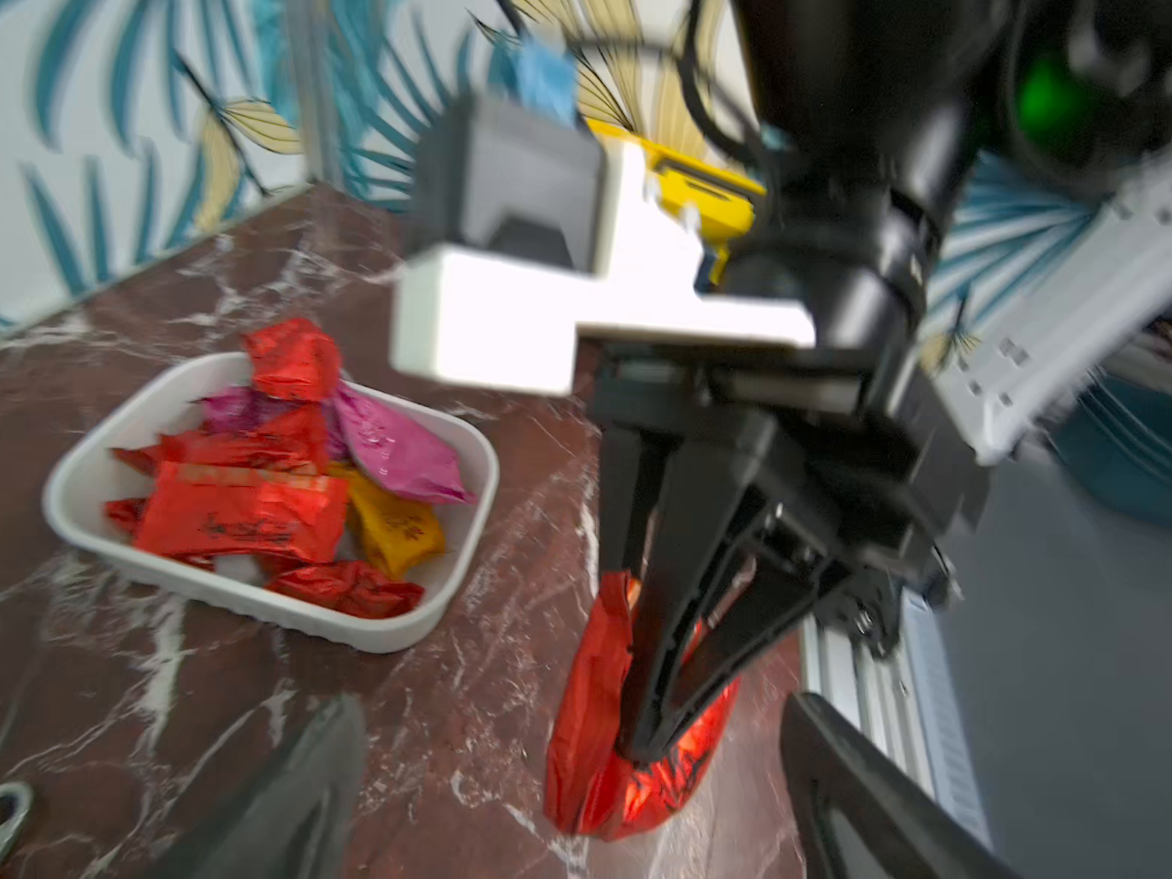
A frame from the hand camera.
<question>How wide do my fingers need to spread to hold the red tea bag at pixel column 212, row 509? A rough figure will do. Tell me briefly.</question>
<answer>Around 49 millimetres across.</answer>
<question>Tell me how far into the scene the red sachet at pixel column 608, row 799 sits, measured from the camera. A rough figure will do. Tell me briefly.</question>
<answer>Roughly 123 millimetres from the viewpoint.</answer>
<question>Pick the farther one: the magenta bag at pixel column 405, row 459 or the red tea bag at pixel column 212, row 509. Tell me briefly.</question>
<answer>The farther one is the magenta bag.</answer>
